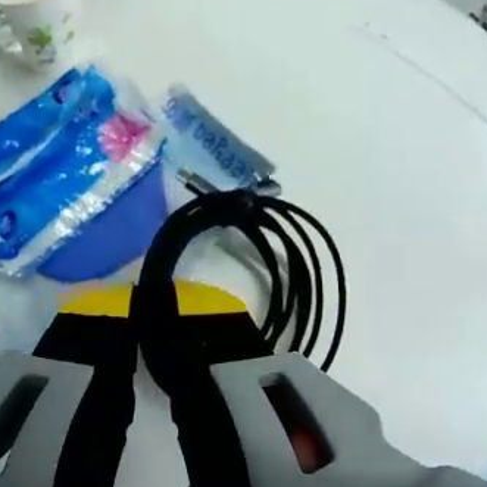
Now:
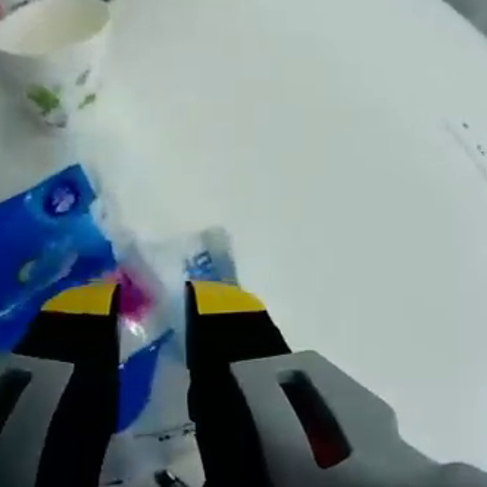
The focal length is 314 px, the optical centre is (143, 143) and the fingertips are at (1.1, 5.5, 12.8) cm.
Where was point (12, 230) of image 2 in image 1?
[33, 117]
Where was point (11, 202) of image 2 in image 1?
[26, 106]
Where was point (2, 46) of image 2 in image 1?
[7, 2]
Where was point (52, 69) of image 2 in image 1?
[45, 12]
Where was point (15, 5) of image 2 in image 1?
out of view
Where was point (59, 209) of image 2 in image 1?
[65, 95]
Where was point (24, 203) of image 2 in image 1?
[37, 103]
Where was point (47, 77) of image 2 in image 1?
[42, 19]
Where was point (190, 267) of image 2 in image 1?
[165, 110]
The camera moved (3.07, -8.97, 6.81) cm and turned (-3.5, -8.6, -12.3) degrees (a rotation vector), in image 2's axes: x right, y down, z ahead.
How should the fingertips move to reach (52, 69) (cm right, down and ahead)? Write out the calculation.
In image 1: (45, 12)
Lens distortion: too large to triangulate
Depth: about 15.8 cm
Right of the camera: about -4.8 cm
Down from the camera: about -3.9 cm
Offset = (right, down, depth) - fingertips = (-4.8, -3.9, 15.8) - (1.1, 5.5, 12.8) = (-5.9, -9.4, 3.0) cm
Would the fingertips close on that exact spot? no
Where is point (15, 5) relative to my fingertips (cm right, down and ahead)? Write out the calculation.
In image 1: out of view, so can't triangulate
Depth: about 18.8 cm
Right of the camera: about -8.8 cm
Down from the camera: about -9.5 cm
Offset = (right, down, depth) - fingertips = (-8.8, -9.5, 18.8) - (1.1, 5.5, 12.8) = (-9.9, -15.0, 6.0) cm
Would the fingertips close on that exact spot? no
